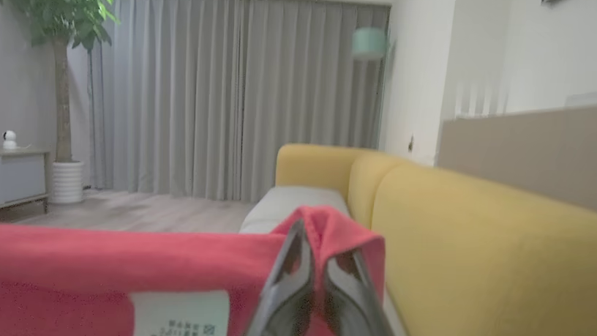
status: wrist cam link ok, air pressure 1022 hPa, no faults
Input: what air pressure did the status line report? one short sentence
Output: The reported air pressure is 1022 hPa.
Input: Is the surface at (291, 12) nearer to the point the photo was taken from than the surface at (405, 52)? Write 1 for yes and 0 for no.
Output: 0
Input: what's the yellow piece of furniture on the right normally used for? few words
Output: sitting or lounging
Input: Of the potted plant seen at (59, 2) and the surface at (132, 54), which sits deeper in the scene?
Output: the surface at (132, 54)
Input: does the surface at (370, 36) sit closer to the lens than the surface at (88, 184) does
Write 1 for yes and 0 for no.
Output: 1
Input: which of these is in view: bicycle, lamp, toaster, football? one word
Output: Lamp
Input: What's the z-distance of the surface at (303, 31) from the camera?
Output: about 3.69 m
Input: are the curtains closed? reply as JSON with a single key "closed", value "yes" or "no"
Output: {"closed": "yes"}
